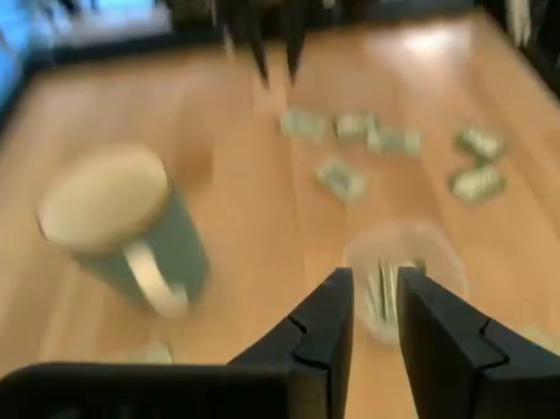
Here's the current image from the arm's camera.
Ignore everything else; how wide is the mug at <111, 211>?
8.4 cm
